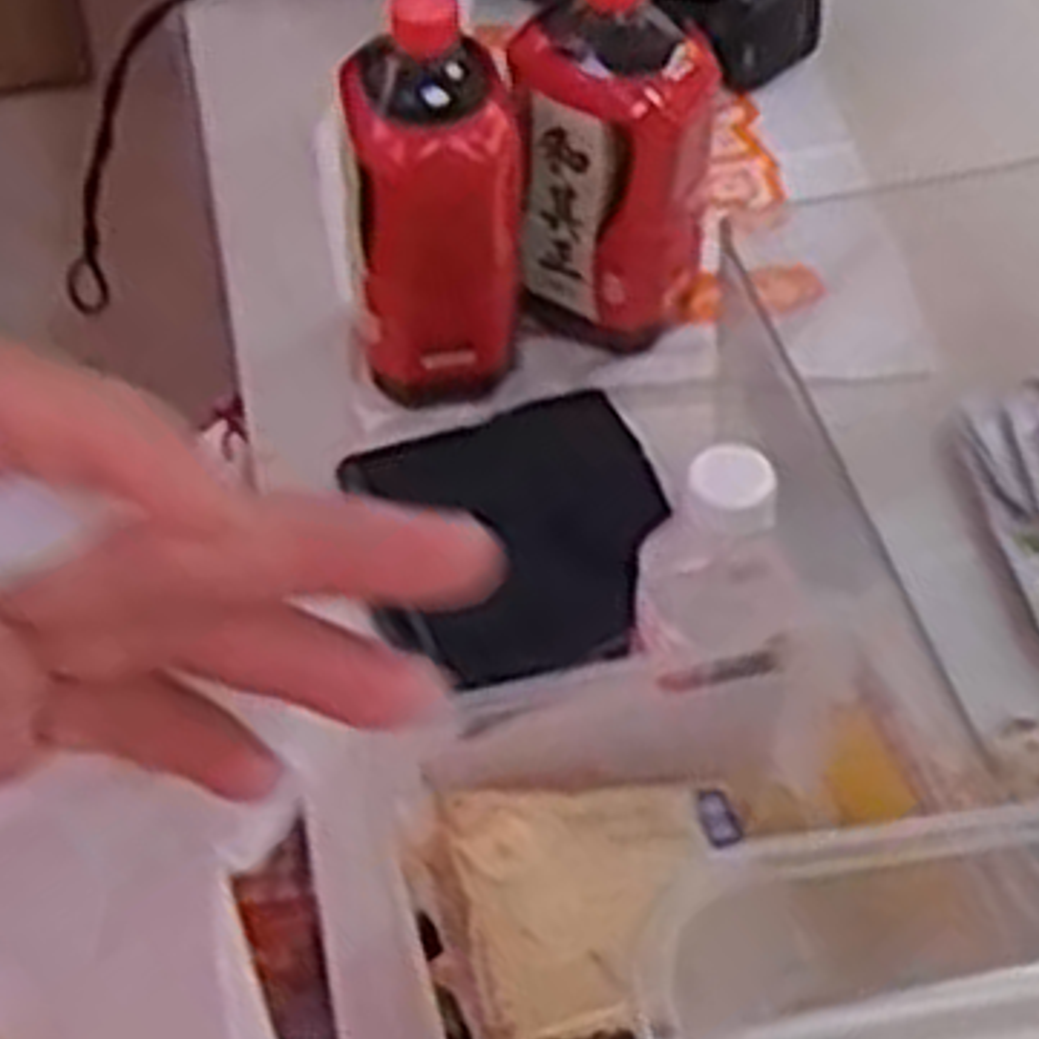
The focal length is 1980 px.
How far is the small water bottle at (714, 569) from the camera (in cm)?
73.9
